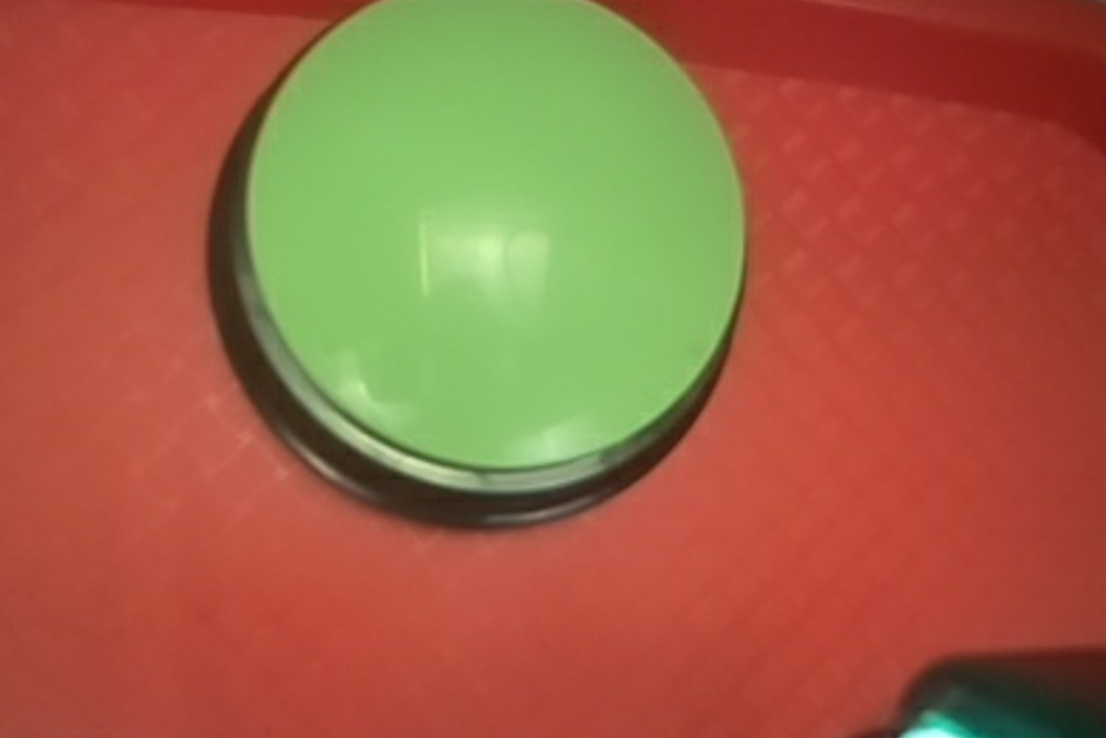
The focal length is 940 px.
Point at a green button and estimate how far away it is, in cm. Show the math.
Position in the image: (492, 256)
Endpoints: (245, 234), (741, 234)
Size in the image = 741 - 245 = 496 px
Physical size ≈ 6.9 cm
Depth = focal length * physical size / size in the image = 940 * 6.9 / 496 = 13.1 cm
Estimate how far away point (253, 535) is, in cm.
15.2
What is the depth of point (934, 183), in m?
0.179
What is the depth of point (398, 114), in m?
0.125
